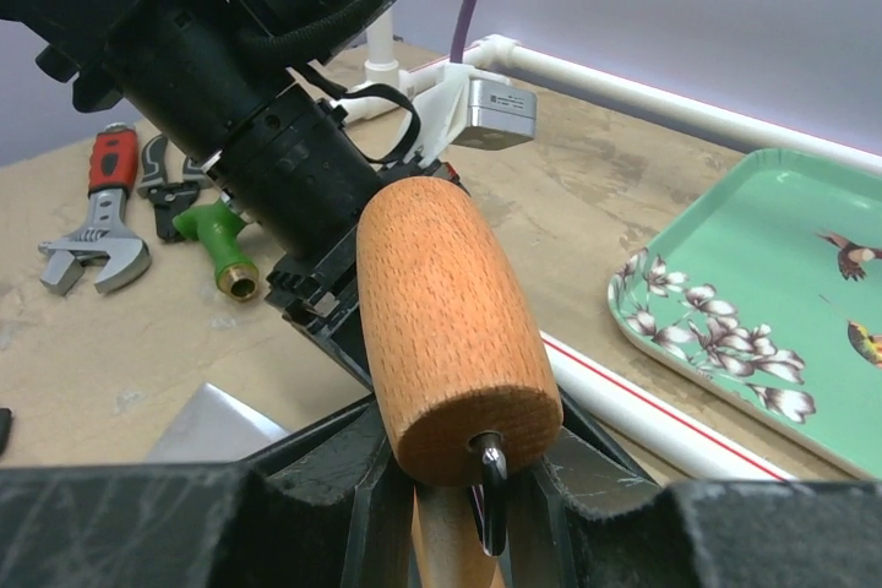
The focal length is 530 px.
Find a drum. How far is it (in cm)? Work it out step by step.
Pixel: (453, 331)
Opposite edges: (378, 400), (546, 357)
Size in the image = √((546 − 378)² + (400 − 357)²) = 173 px
Actual size ≈ 2.8 cm
Depth = focal length × actual size ÷ size in the image = 530 × 2.8 ÷ 173 = 8.6 cm
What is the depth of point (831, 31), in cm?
44.9
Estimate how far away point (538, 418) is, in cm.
8.3
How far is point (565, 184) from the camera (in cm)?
46.6
